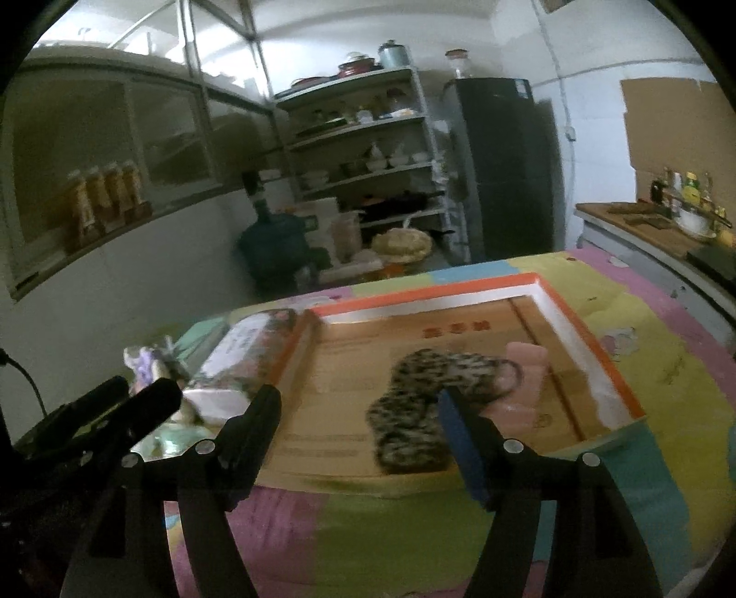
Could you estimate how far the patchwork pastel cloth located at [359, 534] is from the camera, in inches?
Looks like 5.5 in.
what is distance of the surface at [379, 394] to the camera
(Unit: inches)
9.6 in or so.
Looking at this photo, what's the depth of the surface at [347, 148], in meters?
It's roughly 1.871 m from the lens.
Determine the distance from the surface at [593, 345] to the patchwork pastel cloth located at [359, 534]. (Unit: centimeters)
Straight line: 23.3 cm.
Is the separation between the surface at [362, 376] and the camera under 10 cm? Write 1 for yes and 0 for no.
0
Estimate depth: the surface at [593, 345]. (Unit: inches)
Its depth is about 7.2 in.
